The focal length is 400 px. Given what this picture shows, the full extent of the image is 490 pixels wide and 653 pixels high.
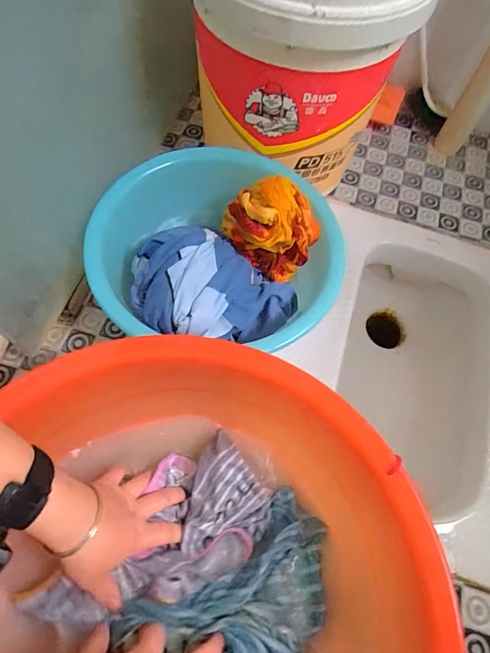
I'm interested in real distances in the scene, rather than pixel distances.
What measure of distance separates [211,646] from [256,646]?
0.042 m

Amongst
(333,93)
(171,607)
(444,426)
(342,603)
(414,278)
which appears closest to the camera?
(171,607)

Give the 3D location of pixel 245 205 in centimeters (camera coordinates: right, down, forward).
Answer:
(0.1, -15.2, 49.7)

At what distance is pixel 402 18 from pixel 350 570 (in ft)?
1.894

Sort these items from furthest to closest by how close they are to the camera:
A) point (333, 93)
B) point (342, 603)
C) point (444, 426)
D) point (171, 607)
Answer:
point (444, 426) > point (333, 93) > point (342, 603) > point (171, 607)

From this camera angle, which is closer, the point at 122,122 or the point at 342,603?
the point at 342,603

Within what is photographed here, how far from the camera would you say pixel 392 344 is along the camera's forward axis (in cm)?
75.0

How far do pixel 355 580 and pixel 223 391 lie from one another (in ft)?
0.771

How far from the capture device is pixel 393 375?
0.738 metres

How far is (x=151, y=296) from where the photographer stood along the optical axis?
45.0 centimetres

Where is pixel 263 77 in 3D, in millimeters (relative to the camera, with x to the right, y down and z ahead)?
(21, -288, 457)

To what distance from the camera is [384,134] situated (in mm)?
767

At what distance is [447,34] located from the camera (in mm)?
679

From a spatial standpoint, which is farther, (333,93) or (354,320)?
(354,320)

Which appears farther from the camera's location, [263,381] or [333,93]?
[333,93]

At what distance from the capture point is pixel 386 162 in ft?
2.408

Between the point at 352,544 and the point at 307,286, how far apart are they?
1.163ft

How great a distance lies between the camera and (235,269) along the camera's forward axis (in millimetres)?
475

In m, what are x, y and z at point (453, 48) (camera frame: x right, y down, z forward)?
(0.362, -0.483, 0.687)

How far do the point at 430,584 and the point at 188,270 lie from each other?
1.228ft

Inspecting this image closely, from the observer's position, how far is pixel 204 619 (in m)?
0.378

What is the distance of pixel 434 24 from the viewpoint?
0.668 metres

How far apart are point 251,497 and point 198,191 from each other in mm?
418
